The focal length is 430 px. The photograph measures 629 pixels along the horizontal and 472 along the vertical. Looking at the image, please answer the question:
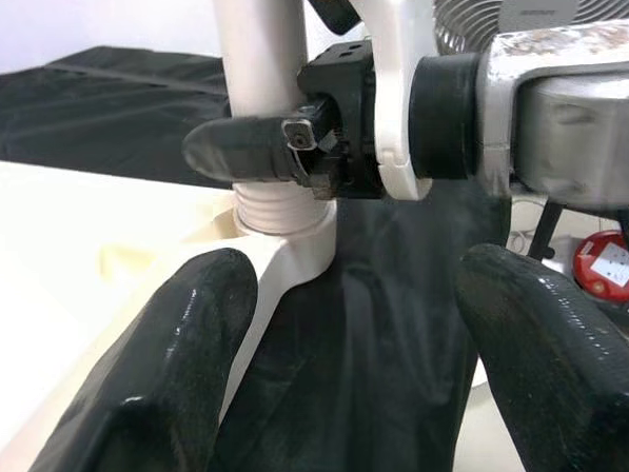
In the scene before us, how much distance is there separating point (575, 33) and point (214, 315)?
0.430 ft

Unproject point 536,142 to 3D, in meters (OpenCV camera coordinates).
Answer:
(0.066, -0.028, 0.127)

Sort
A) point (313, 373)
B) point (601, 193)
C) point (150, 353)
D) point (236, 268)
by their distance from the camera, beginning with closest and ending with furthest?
point (150, 353), point (236, 268), point (601, 193), point (313, 373)

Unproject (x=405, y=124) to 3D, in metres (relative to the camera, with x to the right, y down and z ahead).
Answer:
(0.029, -0.035, 0.136)

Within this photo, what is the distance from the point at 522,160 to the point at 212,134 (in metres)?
0.12

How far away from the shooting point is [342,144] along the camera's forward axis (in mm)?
152

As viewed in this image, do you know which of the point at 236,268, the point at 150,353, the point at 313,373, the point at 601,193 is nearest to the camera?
the point at 150,353

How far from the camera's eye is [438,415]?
0.19 meters

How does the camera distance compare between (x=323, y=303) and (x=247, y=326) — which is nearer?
(x=247, y=326)

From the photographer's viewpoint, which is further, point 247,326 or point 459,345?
point 459,345

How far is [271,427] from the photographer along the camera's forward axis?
0.602 feet

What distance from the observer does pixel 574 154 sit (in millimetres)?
120

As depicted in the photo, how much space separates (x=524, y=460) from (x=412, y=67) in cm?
11.2

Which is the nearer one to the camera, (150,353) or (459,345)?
(150,353)

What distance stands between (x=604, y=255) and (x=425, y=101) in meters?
0.96

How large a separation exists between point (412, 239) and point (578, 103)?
15.8 centimetres

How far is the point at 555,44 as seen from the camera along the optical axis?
12.3 cm

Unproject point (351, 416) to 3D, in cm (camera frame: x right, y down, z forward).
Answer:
(1.6, 7.8, 18.5)

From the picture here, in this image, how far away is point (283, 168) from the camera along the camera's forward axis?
0.16 m

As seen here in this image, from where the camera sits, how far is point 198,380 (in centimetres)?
6.7

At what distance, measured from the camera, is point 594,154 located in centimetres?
11.7

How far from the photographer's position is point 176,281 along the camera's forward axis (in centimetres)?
8.2
